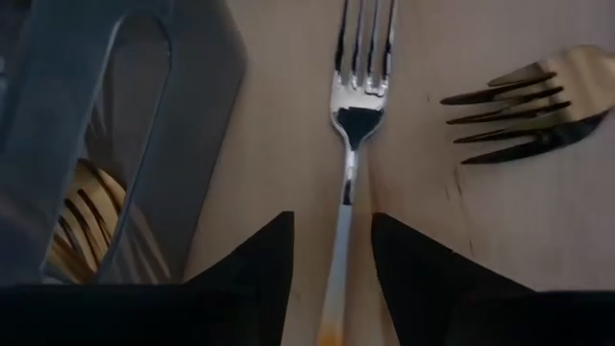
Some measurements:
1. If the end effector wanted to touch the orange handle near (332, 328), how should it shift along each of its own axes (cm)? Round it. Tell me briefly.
0 cm to the left, 3 cm down and 2 cm back.
